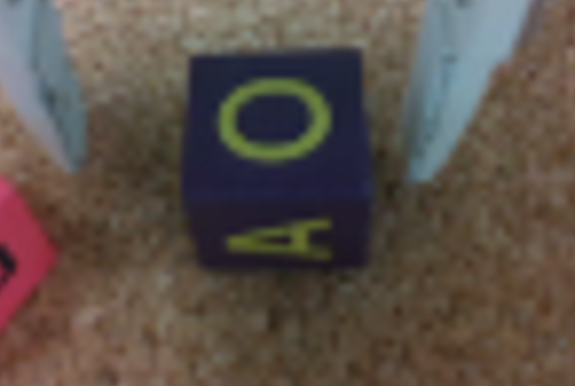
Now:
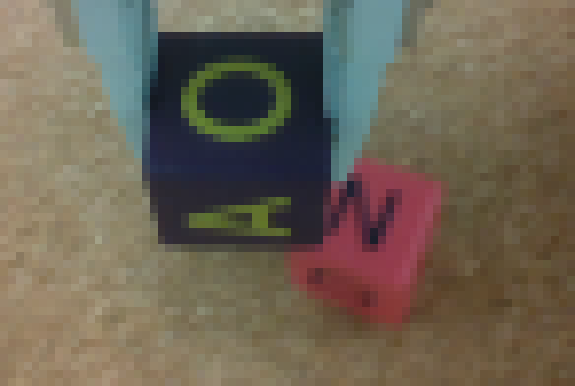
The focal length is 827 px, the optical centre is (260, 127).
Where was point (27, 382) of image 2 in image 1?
out of view
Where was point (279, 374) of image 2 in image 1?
out of view
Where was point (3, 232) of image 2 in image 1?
out of view
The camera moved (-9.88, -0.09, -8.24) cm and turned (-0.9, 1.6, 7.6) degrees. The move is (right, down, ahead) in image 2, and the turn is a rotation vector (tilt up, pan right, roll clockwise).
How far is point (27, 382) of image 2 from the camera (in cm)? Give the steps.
In image 1: out of view, so can't triangulate
Depth ≈ 25.0 cm
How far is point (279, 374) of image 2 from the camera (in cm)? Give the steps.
In image 1: out of view, so can't triangulate
Depth ≈ 24.4 cm
